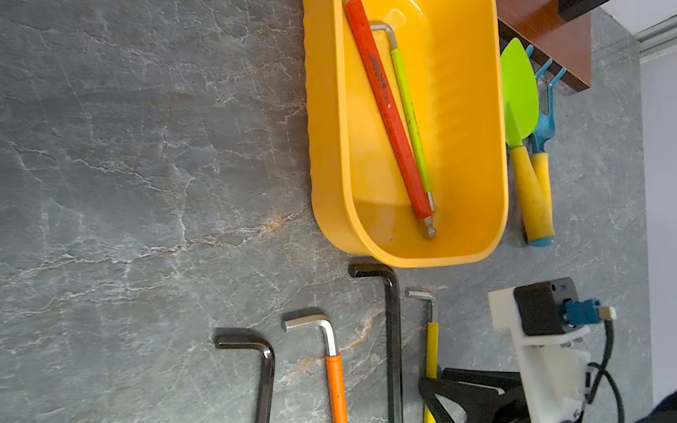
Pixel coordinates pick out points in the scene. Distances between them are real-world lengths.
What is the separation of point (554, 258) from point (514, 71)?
0.217 metres

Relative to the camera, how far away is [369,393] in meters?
0.282

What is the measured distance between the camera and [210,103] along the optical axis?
0.240m

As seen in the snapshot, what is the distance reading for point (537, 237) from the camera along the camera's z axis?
38.8cm

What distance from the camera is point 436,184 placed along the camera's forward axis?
0.338 meters

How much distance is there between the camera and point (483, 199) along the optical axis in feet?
1.003

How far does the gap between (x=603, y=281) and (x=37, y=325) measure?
0.646 m

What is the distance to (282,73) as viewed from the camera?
10.73 inches

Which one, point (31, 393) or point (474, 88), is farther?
point (474, 88)

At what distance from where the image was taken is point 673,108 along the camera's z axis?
64.8 centimetres

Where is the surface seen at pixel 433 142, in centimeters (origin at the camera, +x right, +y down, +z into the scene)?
(8.7, -5.8, 34.4)

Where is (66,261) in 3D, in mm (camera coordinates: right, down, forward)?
(-148, 26, 184)

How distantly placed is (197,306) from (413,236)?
0.620 ft

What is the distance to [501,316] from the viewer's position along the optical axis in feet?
0.761

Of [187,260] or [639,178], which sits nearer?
[187,260]

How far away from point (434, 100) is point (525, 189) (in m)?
0.144

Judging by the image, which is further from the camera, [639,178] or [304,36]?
[639,178]

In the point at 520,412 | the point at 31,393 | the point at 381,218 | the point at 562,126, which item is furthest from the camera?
the point at 562,126

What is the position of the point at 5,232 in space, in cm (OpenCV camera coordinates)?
(-17.1, 1.0, 17.2)

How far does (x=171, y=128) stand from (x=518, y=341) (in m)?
0.249

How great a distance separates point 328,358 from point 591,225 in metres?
0.457

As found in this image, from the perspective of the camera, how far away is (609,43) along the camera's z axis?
0.614 metres

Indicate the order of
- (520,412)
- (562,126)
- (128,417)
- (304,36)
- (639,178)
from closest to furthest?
1. (128,417)
2. (520,412)
3. (304,36)
4. (562,126)
5. (639,178)
